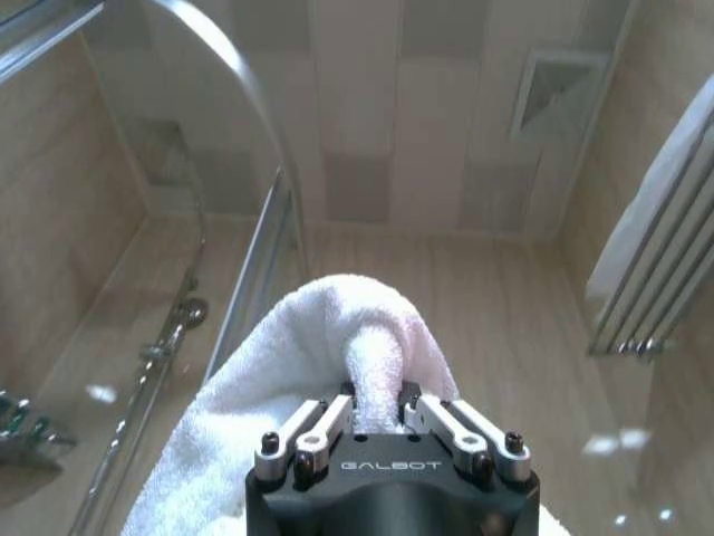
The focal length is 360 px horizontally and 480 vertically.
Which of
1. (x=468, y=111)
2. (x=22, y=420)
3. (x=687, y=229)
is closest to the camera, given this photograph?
(x=687, y=229)

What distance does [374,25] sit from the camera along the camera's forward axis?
4.272ft

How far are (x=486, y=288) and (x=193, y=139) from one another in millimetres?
1340

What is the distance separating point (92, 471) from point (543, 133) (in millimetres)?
1827

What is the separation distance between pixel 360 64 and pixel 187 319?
3.264 feet

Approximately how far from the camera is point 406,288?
5.080 ft

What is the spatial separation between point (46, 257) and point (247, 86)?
88.7cm

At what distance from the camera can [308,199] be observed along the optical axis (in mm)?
1690

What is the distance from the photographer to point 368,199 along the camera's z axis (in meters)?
1.675

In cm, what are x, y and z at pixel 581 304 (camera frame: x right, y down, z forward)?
(88.2, 8.8, 144.8)

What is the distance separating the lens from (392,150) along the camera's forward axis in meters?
1.541

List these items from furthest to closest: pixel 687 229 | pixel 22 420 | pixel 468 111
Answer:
pixel 468 111 → pixel 22 420 → pixel 687 229

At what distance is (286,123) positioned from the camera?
150.3 cm

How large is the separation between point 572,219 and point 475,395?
0.765m

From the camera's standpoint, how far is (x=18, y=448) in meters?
1.076

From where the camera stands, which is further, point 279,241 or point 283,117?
point 283,117

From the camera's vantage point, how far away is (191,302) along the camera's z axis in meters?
1.469

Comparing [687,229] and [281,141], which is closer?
[687,229]

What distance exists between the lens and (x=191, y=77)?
1.430m

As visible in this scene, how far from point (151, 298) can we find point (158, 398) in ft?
1.260

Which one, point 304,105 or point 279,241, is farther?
point 304,105

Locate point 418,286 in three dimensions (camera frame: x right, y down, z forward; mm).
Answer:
(248, 37, 1558)

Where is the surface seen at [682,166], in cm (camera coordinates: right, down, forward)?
(62.7, -15.8, 70.8)
